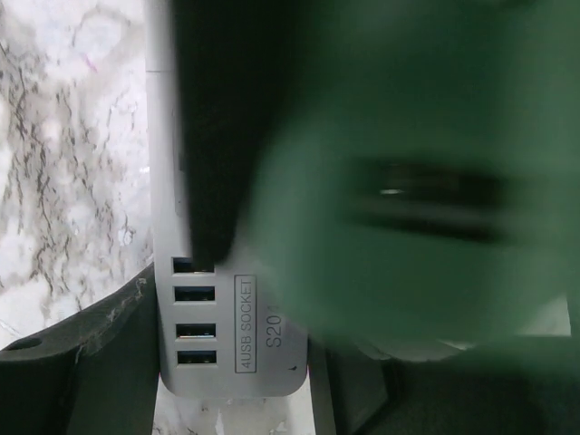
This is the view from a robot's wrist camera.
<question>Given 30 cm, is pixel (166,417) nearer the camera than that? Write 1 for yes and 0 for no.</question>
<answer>1</answer>
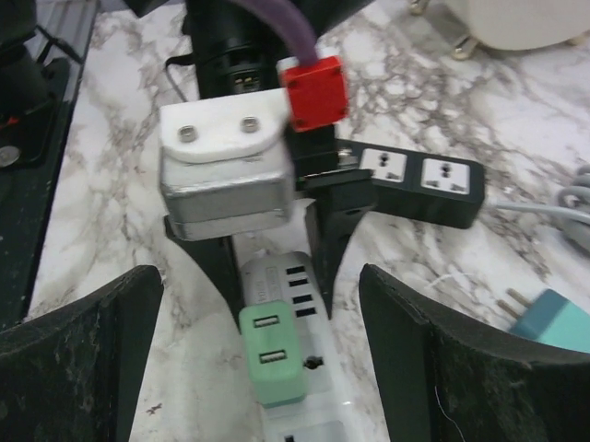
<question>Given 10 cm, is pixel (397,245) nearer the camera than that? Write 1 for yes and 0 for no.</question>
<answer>0</answer>
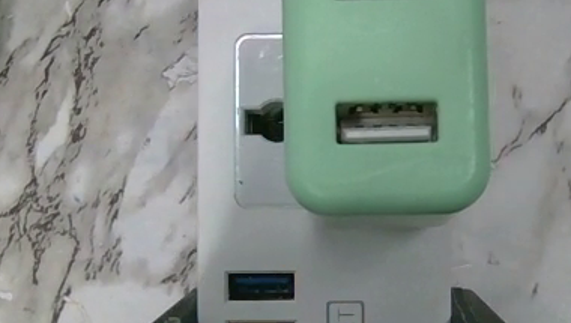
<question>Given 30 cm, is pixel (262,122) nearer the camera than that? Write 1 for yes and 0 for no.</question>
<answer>1</answer>
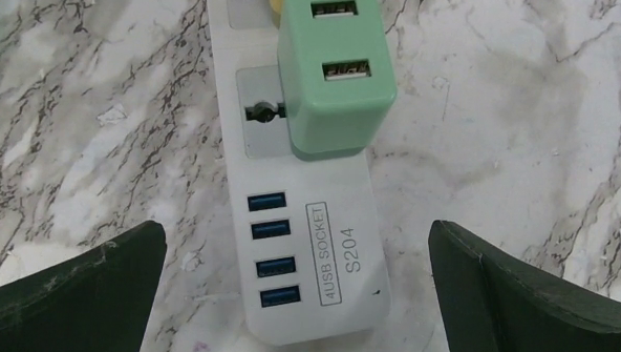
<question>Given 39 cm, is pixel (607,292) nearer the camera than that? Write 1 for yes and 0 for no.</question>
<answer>1</answer>
